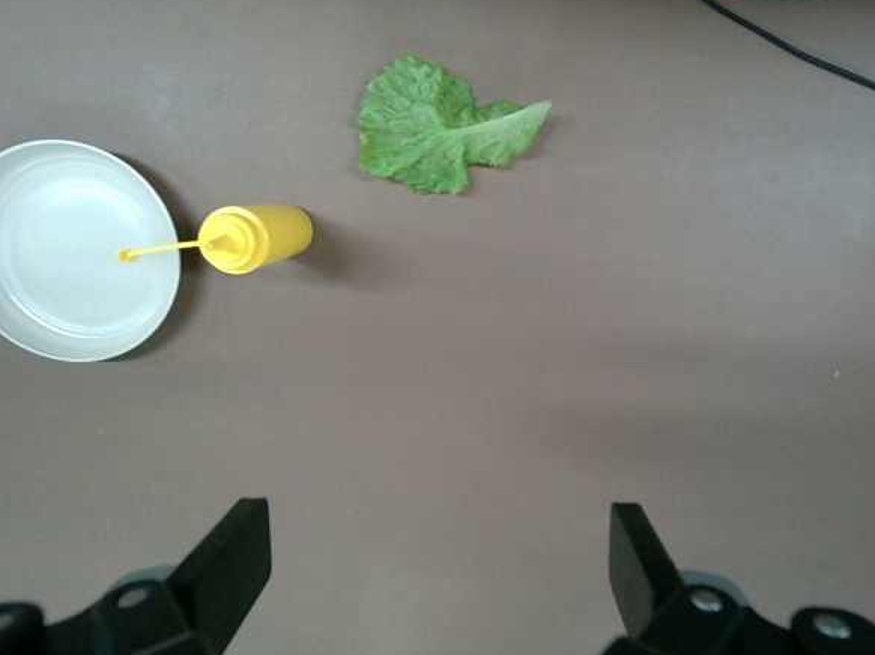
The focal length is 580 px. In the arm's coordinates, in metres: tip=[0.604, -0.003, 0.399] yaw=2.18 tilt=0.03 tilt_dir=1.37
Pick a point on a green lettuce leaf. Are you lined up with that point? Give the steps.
Green lettuce leaf: pixel (424, 125)
Where the gripper would land: (459, 309)
Offset right in the picture ≈ -0.028 m
Offset up in the picture ≈ 0.168 m
Picture right, in the arm's axes = (cos(yaw), sin(yaw)) = (cos(2.18), sin(2.18)) = (-0.572, 0.820)
Picture up, in the arm's axes = (-sin(yaw), cos(yaw)) = (-0.820, -0.572)
Move = offset right · picture right + offset up · picture up = -0.028 · (-0.572, 0.820) + 0.168 · (-0.820, -0.572) = (-0.122, -0.119) m
New position = tip + move = (0.604, -0.003) + (-0.122, -0.119) = (0.482, -0.122) m
Distance to move = √((-0.122)² + (-0.119)²) = 0.170 m
Lined up (within 0.02 m)? 0.170 ≥ 0.02, so no
